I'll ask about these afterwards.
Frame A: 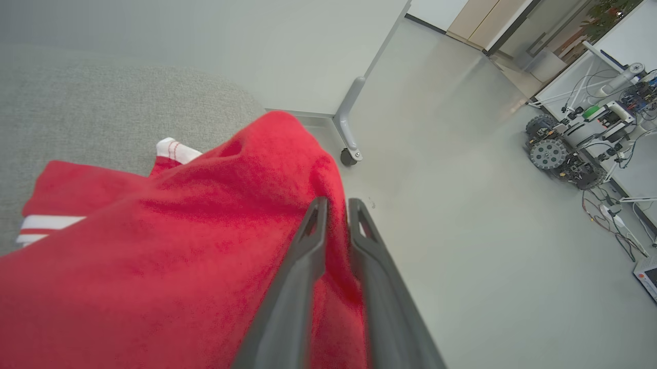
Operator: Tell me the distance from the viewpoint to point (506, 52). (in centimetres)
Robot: 341.8
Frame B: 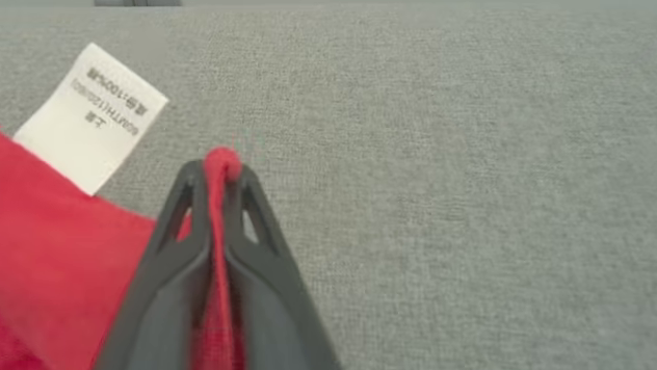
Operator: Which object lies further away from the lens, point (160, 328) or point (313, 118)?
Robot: point (313, 118)
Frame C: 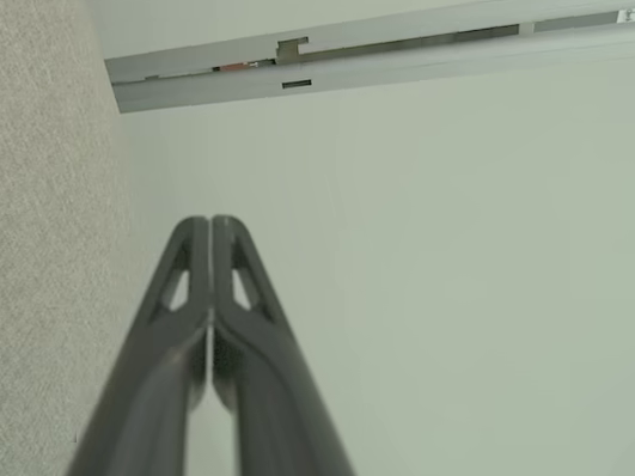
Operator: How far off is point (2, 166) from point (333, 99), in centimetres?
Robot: 52.7
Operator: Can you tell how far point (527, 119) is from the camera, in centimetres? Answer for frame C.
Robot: 73.7
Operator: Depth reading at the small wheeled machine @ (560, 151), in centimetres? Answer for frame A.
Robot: 158.8
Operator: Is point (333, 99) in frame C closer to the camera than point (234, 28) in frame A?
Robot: no
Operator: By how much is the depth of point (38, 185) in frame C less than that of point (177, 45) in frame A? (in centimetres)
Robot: 27.1
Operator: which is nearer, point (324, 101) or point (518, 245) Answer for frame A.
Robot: point (324, 101)
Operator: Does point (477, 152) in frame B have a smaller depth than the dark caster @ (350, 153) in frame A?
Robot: yes
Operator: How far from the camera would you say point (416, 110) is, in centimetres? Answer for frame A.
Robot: 147.4
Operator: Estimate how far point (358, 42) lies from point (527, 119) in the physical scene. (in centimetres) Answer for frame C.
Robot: 22.3
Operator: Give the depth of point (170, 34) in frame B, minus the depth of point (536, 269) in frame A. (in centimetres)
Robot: -74.7
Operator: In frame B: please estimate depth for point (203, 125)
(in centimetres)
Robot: 21.1
